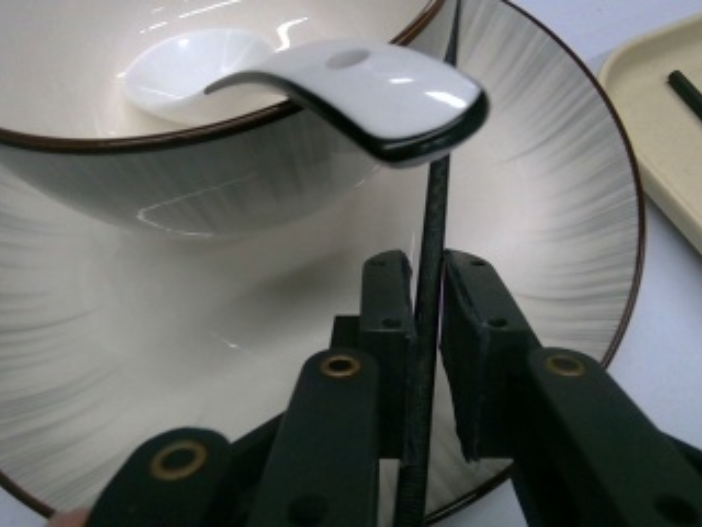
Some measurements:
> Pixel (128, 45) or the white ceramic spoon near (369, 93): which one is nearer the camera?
Should be the white ceramic spoon near (369, 93).
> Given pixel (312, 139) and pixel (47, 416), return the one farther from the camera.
Pixel (47, 416) is further.
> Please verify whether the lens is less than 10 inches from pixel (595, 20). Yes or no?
Yes.
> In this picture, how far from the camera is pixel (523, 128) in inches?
Maybe 5.8 inches.
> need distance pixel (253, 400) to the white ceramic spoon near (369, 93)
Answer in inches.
Around 3.4 inches, point to point.
